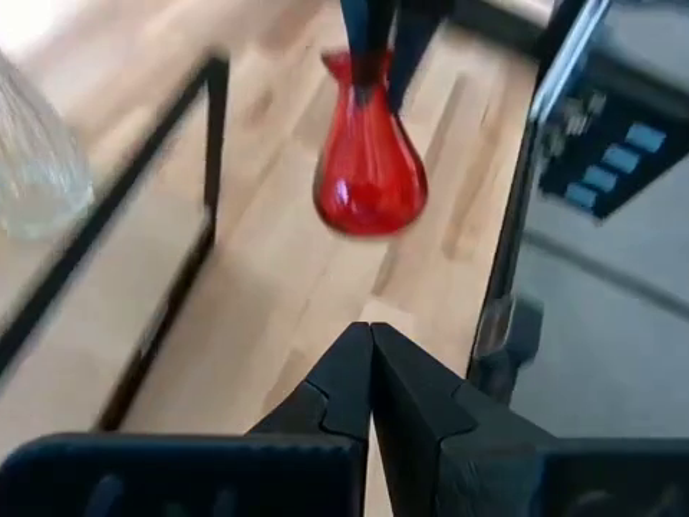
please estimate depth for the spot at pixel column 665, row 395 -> That's 146 cm.
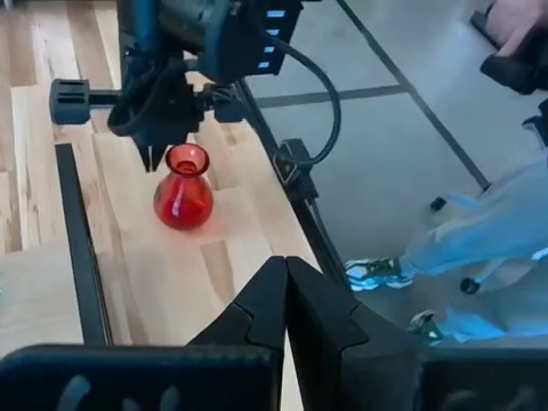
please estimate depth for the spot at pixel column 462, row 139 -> That's 212 cm.
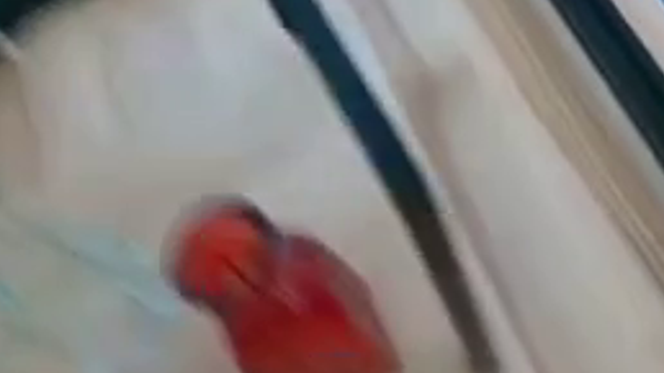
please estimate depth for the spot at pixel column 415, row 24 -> That's 48 cm.
